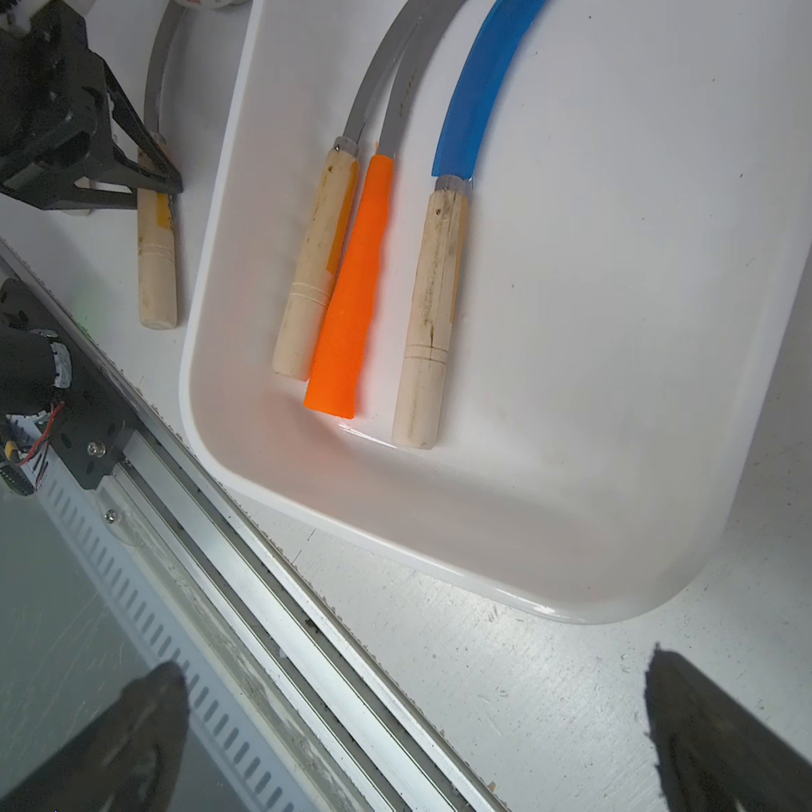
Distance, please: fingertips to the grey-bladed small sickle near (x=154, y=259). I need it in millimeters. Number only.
314
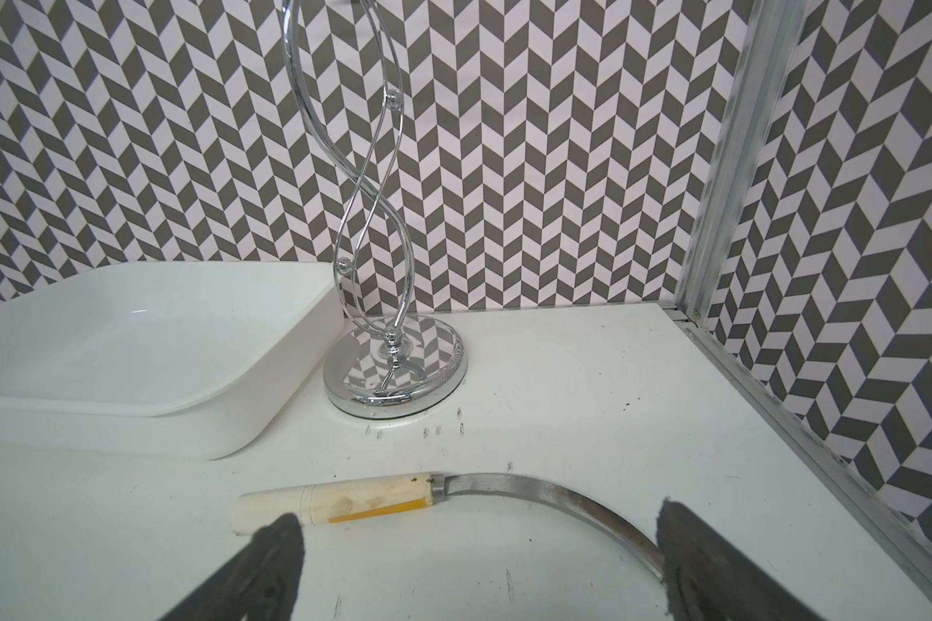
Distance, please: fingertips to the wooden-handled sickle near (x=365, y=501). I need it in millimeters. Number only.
151
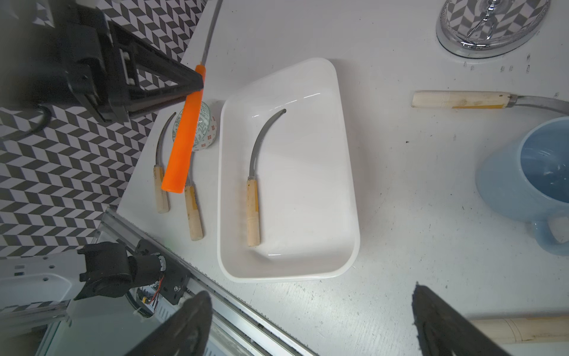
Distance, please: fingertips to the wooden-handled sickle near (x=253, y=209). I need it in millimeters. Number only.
309
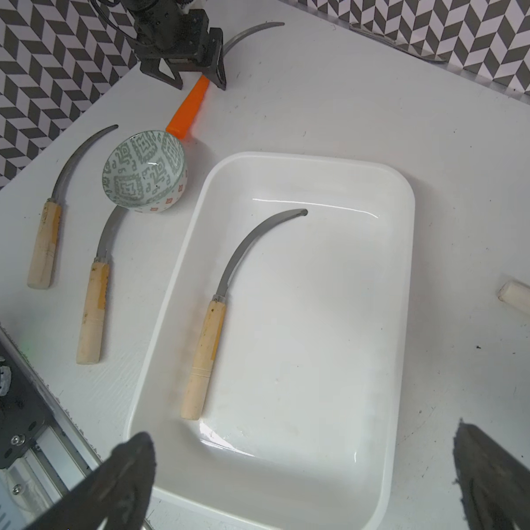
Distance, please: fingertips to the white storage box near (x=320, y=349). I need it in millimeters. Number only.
253
